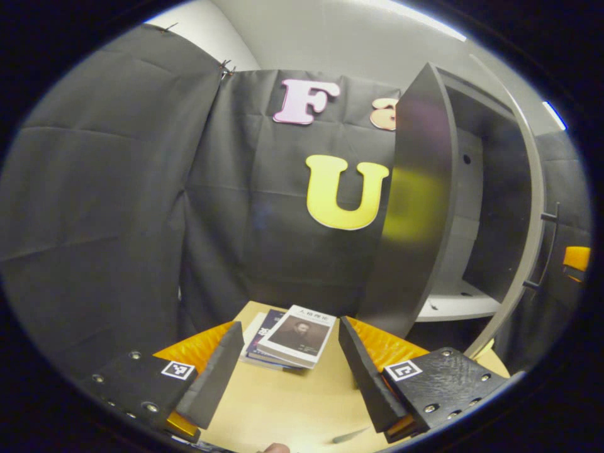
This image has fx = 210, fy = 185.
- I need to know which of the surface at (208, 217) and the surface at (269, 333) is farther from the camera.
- the surface at (208, 217)
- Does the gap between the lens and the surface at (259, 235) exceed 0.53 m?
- yes
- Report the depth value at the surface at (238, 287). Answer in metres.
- roughly 0.911 m
